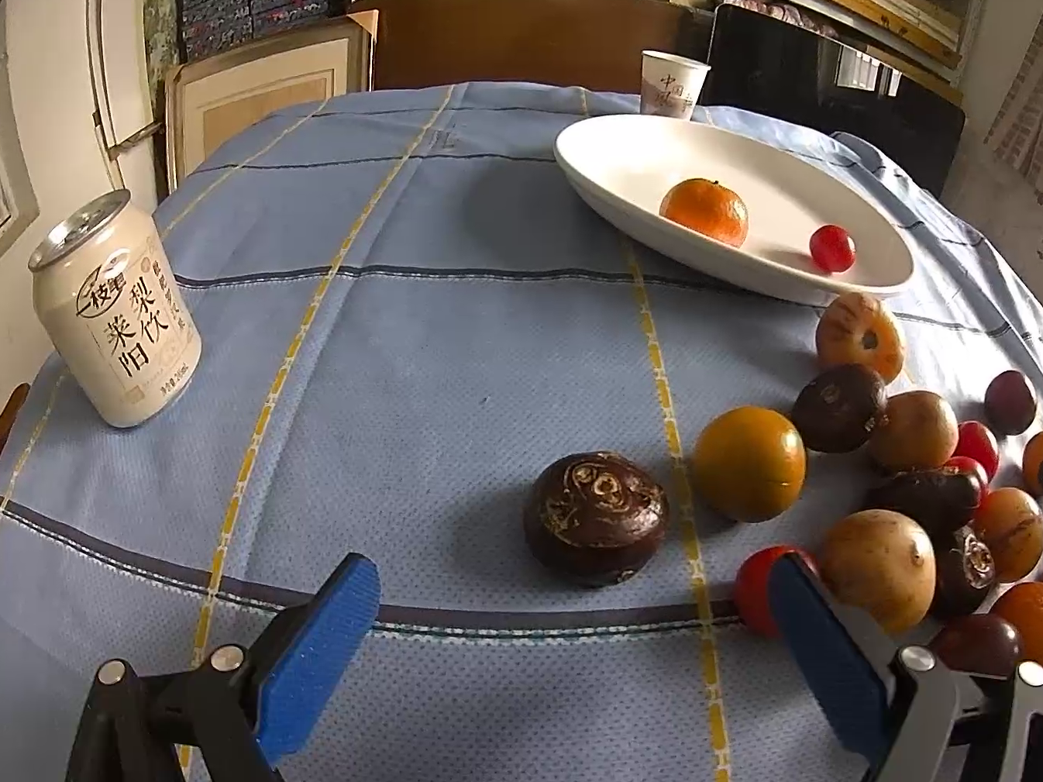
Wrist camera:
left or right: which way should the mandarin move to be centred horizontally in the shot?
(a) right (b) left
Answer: b
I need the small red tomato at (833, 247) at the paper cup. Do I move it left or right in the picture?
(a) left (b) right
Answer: a
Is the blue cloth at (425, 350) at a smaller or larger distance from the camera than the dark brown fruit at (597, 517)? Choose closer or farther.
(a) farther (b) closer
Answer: a
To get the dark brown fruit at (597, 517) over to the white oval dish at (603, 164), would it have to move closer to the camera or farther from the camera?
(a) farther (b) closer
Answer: a
